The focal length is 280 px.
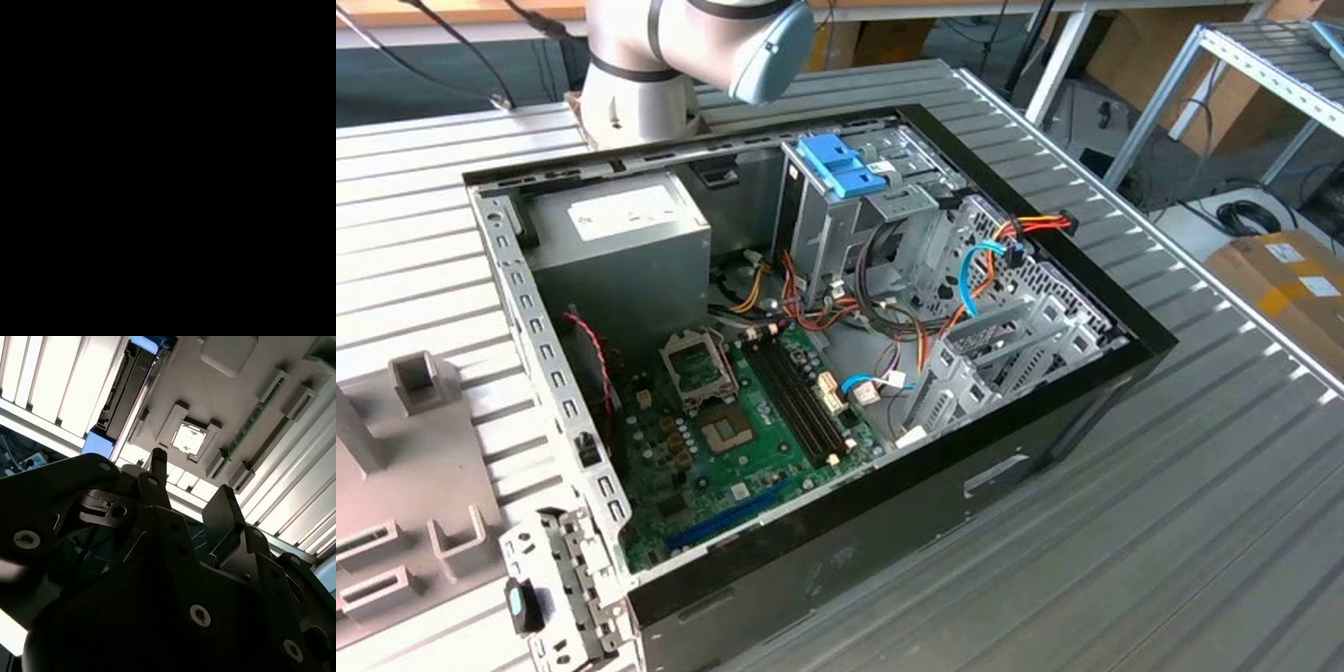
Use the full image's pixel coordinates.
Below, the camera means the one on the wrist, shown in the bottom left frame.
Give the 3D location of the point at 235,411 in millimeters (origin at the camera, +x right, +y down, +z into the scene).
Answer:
(82, -111, 331)

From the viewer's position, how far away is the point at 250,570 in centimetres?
9.8

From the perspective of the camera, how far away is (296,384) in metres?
0.31

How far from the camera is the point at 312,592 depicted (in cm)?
10.6

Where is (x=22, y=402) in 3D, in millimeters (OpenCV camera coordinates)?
(-185, -130, 348)

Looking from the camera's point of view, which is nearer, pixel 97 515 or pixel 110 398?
pixel 97 515

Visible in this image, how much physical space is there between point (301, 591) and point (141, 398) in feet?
0.50

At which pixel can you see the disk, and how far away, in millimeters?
[125,385], 185 millimeters

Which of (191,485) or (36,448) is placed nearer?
(191,485)

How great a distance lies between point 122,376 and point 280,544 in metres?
0.37

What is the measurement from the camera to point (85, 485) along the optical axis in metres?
0.10

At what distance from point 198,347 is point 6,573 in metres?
0.31

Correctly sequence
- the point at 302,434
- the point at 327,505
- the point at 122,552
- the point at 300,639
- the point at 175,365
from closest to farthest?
the point at 300,639 → the point at 122,552 → the point at 175,365 → the point at 302,434 → the point at 327,505

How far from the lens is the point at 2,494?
0.07 meters

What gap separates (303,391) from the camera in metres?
0.30

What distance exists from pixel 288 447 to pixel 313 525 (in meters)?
0.14

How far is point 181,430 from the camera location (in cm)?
33.7

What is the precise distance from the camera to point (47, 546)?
6.7 cm
